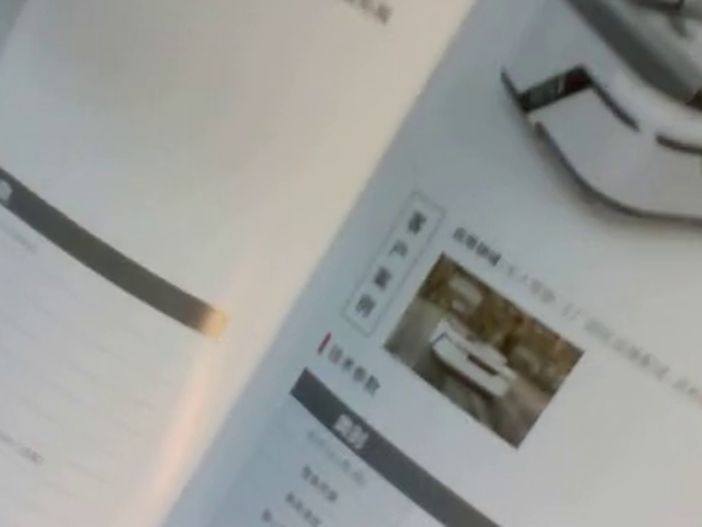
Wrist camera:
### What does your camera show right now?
A blurry, tilted close-up of an open printed booklet, with a small photo, dark header bars and part of a larger picture of a pale machine-like object on the right-hand page.

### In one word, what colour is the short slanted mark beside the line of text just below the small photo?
Red

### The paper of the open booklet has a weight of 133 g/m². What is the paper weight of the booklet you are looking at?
133 g/m²

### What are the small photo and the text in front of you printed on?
They are printed on the white pages of an open booklet.

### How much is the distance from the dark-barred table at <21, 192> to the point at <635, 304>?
15.3 centimetres

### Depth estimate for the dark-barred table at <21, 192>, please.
28.6 centimetres

